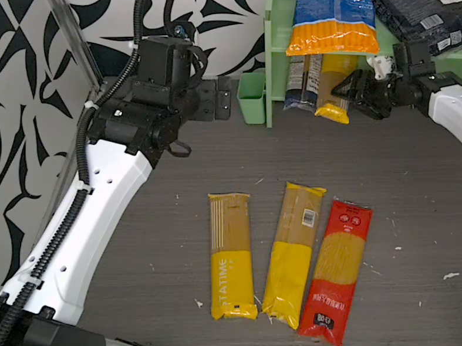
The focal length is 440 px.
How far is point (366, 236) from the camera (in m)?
0.93
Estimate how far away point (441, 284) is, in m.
0.87
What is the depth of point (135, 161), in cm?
47.9
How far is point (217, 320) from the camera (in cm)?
82.1
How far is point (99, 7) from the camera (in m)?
1.11
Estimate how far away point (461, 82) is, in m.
0.73
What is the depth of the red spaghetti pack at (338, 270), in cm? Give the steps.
Actual size ~ 8.8 cm
Edge pixels: (316, 265), (359, 276)
Size in pixels = sqrt((359 - 316)**2 + (276 - 265)**2) = 44 px
Distance from the camera = focal length * actual size / size in pixels = 440 * 8.8 / 44 = 88.0 cm
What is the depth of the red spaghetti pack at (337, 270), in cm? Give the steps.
Actual size ~ 28.1 cm
Edge pixels: (320, 339), (354, 202)
Size in pixels = sqrt((354 - 320)**2 + (339 - 202)**2) = 141 px
Distance from the camera = focal length * actual size / size in pixels = 440 * 28.1 / 141 = 87.7 cm
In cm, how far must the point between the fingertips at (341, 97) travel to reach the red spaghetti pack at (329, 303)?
42.1
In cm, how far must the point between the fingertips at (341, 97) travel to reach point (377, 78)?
10.3
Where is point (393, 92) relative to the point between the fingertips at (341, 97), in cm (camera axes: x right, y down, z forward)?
8.5, -0.2, -11.7
